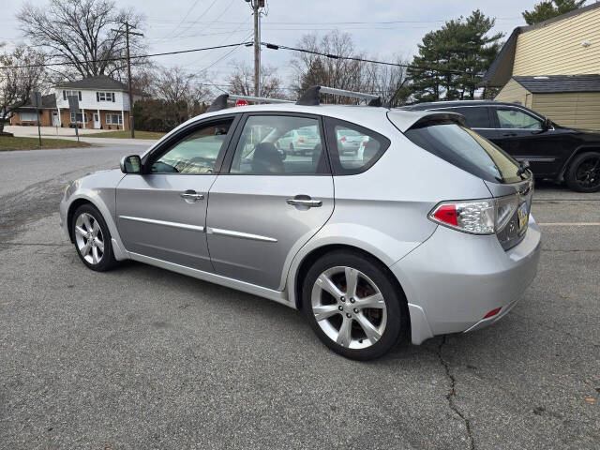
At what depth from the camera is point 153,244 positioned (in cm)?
392

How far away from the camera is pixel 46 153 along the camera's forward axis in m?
20.2

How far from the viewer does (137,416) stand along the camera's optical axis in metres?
2.31

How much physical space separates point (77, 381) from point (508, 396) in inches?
97.6

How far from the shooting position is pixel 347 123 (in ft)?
9.54

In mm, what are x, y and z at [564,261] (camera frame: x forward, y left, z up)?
(4789, -2861, -390)

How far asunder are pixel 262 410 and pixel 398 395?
772mm

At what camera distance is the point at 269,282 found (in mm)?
3172

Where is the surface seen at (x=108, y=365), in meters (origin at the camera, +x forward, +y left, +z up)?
(2.78, 1.20, -0.88)

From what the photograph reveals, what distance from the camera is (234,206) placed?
3240mm

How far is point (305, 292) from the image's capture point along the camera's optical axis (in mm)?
2967

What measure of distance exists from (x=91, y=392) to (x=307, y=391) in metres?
1.23

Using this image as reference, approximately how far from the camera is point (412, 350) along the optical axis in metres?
2.99

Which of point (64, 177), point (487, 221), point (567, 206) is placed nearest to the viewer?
point (487, 221)

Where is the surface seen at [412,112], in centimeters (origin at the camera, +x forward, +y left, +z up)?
(314, -80, 80)

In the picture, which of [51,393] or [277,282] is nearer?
[51,393]

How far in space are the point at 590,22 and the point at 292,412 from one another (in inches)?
722

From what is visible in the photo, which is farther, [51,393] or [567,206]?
[567,206]

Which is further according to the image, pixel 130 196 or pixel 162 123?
pixel 162 123

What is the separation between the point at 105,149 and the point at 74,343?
23956mm

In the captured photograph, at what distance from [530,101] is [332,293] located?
48.6ft

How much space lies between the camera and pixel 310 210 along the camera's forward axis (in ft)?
9.36

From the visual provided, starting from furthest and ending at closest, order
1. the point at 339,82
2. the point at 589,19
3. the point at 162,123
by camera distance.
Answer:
the point at 162,123 → the point at 339,82 → the point at 589,19
